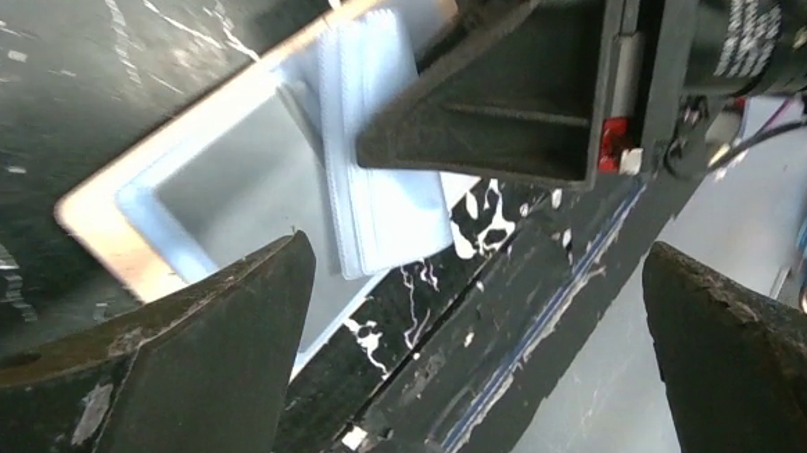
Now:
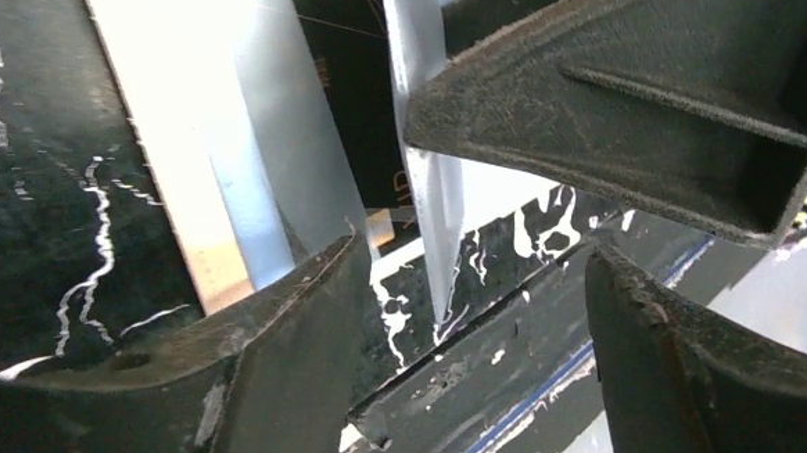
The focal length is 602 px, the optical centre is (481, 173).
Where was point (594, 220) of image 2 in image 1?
[524, 208]
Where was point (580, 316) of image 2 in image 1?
[535, 285]
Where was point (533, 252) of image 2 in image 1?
[475, 252]
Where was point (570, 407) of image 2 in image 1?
[545, 361]
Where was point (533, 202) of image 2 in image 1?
[463, 214]
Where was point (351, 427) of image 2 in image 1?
[356, 428]
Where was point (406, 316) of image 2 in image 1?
[378, 335]
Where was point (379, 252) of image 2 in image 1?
[340, 297]
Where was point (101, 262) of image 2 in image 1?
hidden
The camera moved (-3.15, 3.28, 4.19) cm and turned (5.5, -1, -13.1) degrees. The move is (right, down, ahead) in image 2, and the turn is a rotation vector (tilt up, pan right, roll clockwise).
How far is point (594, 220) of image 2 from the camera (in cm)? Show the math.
Same point in image 1: (524, 208)
Lens distortion: small
Without the rotation = (524, 208) rotated by (-5.5, 1, 13.1) degrees = (519, 276)
Parallax in x = 519 - 594 = -75 px
Pixels from centre = 519 - 481 = 38 px
Depth = (focal length * move right - pixels from centre * move ahead) / parallax = (602 * (-3.15) - 38 * 4.19) / (-75) = (-1896.3 - 159.22) / (-75) = -2055.52 / (-75) = 27.4 cm
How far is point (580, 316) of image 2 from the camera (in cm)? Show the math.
Same point in image 1: (535, 285)
Lens distortion: small
Without the rotation = (535, 285) rotated by (-5.5, 1, 13.1) degrees = (513, 357)
Parallax in x = 513 - 580 = -67 px
Pixels from centre = 513 - 481 = 32 px
Depth = (focal length * move right - pixels from centre * move ahead) / parallax = (602 * (-3.15) - 32 * 4.19) / (-67) = (-1896.3 - 134.08) / (-67) = -2030.38 / (-67) = 30.3 cm
